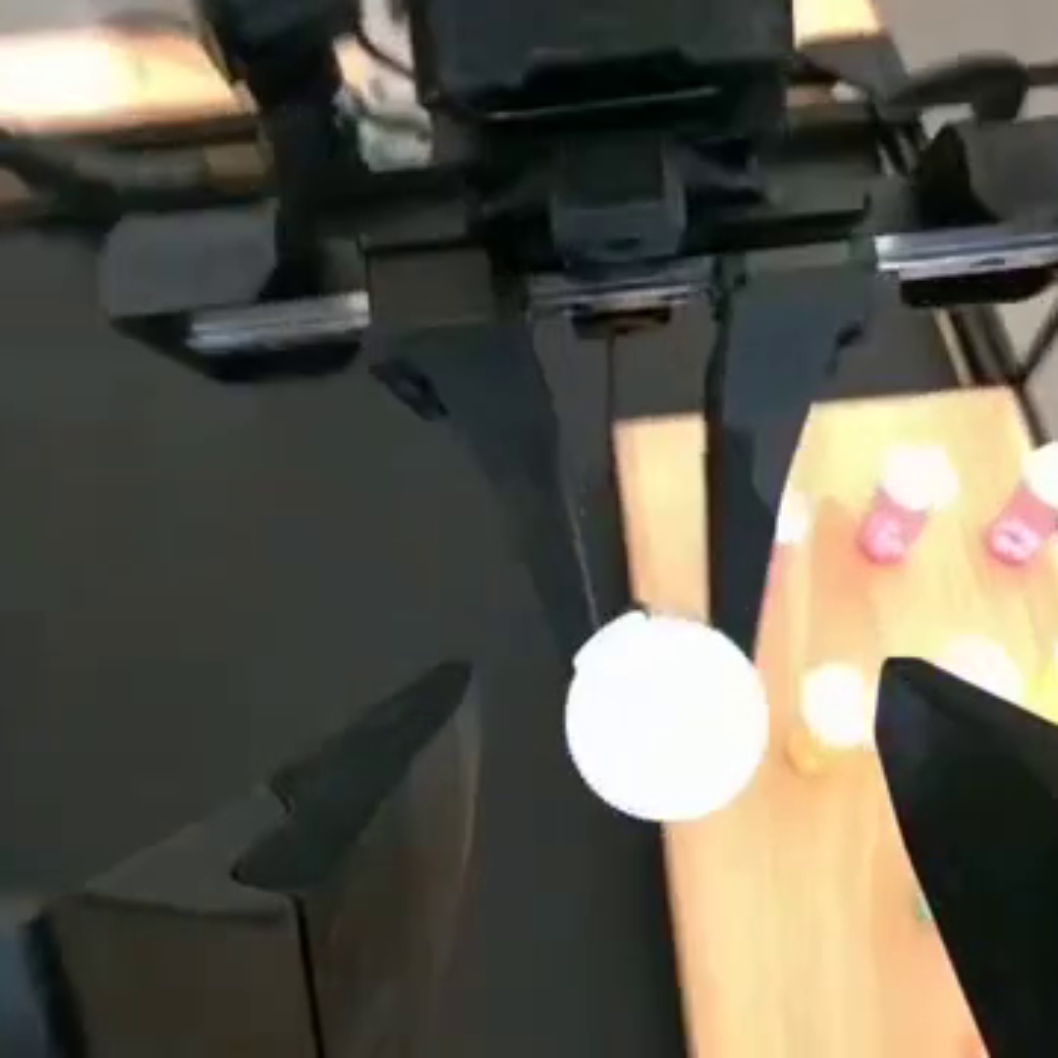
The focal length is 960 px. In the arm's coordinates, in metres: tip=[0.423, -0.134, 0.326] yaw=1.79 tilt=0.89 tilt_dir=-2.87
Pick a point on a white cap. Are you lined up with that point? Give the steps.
White cap: at (670, 714)
Where the gripper would land, going straight down: (668, 792)
Gap right in the picture ~ 0.001 m
Gap up in the picture ~ 0.009 m
Picture right, in the arm's axes = (cos(yaw), sin(yaw)) = (cos(1.79), sin(1.79)) = (-0.217, 0.976)
Picture up, in the arm's axes = (-sin(yaw), cos(yaw)) = (-0.976, -0.217)
Move = gap right * picture right + gap up * picture up = 0.001 * (-0.217, 0.976) + 0.009 * (-0.976, -0.217) = (-0.009, -0.001) m
Target = tip + move = (0.423, -0.134) + (-0.009, -0.001) = (0.414, -0.135) m
Distance to move = sqrt((-0.009)**2 + (-0.001)**2) = 0.009 m
Lined up (within 0.02 m)? 0.009 < 0.02, so yes
